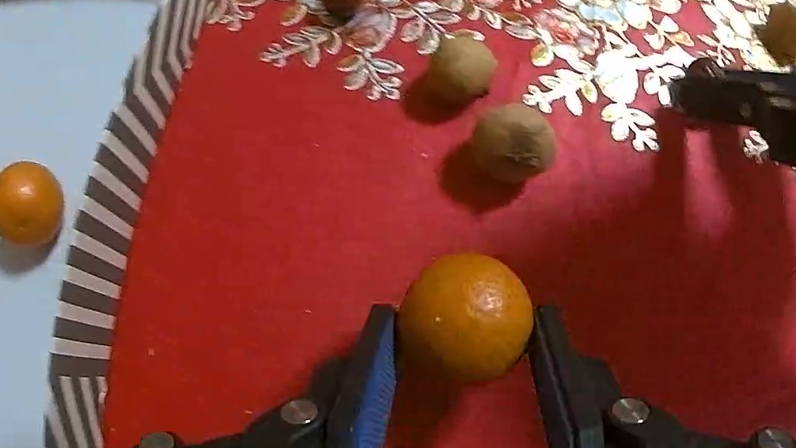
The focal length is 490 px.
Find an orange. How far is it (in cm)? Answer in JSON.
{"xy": [466, 317], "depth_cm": 10.4}
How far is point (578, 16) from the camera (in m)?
0.211
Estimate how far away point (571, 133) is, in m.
0.187
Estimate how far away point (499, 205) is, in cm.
17.2
